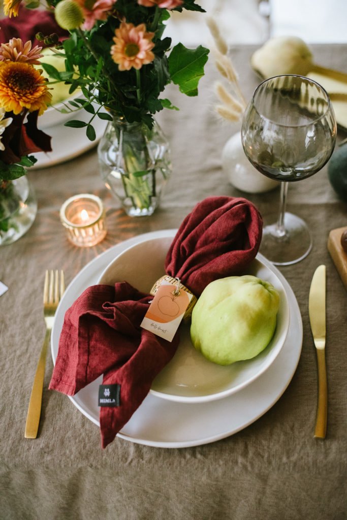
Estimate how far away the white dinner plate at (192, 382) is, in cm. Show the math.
Endpoints: (51, 338), (303, 338)
Physical size ≈ 30.0 cm
Size in the image = 303 - 51 = 252 px
Focal length ≈ 430 px
Depth = focal length · physical size / size in the image = 430 · 30.0 / 252 = 51.2 cm
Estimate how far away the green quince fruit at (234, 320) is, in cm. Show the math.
Endpoints: (233, 276), (233, 363)
Physical size ≈ 9.8 cm
Size in the image = 363 - 276 = 87 px
Depth = focal length · physical size / size in the image = 430 · 9.8 / 87 = 48.4 cm
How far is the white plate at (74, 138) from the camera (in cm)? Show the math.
Endpoints: (32, 167), (106, 125)
Physical size ≈ 16.2 cm
Size in the image = √((106 - 32)² + (167 - 125)²) = 85 px
Depth = focal length · physical size / size in the image = 430 · 16.2 / 85 = 82.0 cm
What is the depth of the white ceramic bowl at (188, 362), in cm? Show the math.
Endpoints: (98, 282), (281, 282)
Physical size ≈ 22.5 cm
Size in the image = 281 - 98 = 183 px
Depth = focal length · physical size / size in the image = 430 · 22.5 / 183 = 52.9 cm
